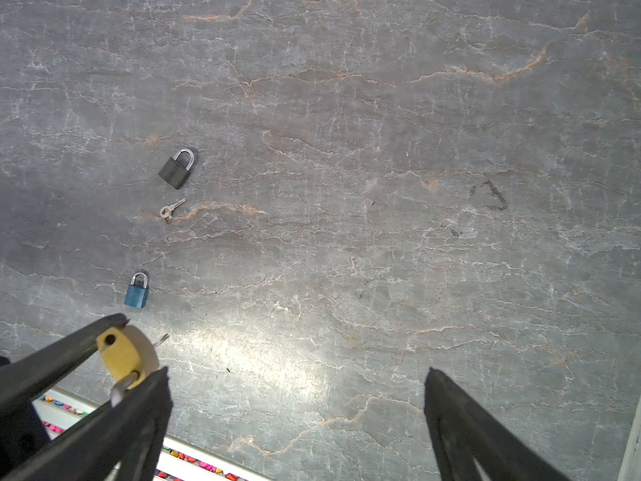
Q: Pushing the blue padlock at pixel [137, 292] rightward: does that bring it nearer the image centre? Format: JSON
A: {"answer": "yes"}
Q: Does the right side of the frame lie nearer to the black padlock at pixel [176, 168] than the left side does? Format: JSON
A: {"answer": "no"}
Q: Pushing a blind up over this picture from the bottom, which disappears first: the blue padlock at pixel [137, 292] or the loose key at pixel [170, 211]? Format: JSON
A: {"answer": "the blue padlock"}
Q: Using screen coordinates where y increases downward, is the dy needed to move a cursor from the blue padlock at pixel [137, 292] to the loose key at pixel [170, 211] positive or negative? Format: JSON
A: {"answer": "negative"}
